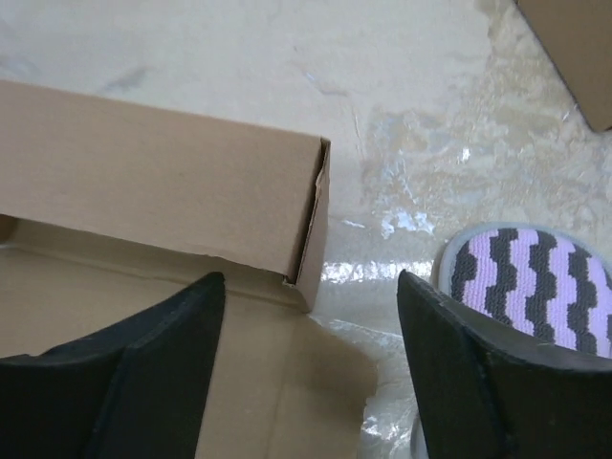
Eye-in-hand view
how much to nudge the hand left or right for the box seen at column 128, row 200
(in m) Number only. Positive means left. Answer: +0.058
